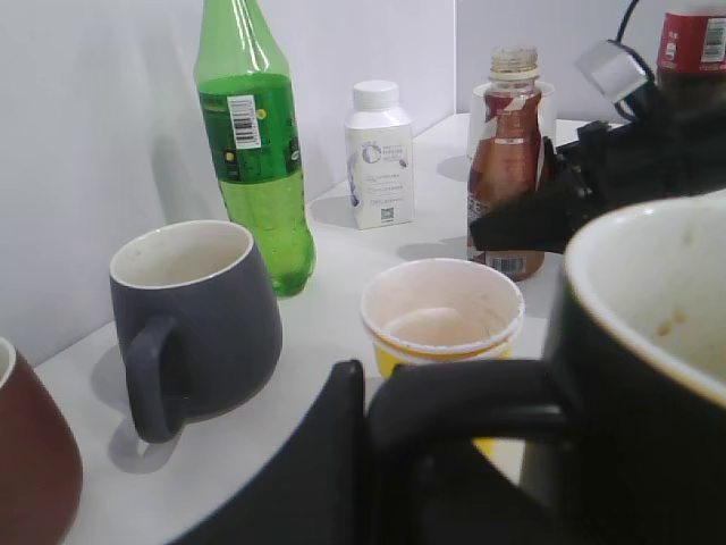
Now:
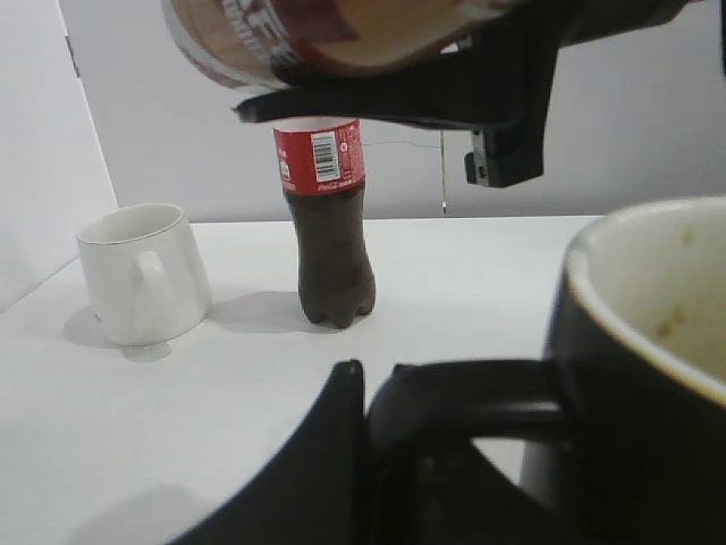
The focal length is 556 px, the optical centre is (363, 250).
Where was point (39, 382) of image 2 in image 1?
[432, 196]
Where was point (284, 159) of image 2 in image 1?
[673, 40]
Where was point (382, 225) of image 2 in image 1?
hidden
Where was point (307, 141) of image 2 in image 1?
[702, 25]
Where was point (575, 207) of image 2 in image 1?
out of view
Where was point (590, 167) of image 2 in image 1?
out of view
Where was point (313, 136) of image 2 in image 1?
[708, 21]
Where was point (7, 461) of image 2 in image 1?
[428, 231]
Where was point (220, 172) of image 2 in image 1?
[554, 72]
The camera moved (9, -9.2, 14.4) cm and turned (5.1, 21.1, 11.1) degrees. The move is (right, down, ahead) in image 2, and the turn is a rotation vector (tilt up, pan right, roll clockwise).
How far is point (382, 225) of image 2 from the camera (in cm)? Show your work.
Match in image 1: hidden, so can't triangulate
Depth by eye ≈ 61.3 cm
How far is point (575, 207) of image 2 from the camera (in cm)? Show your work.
Match in image 1: out of view, so can't triangulate
Depth by eye ≈ 62.2 cm
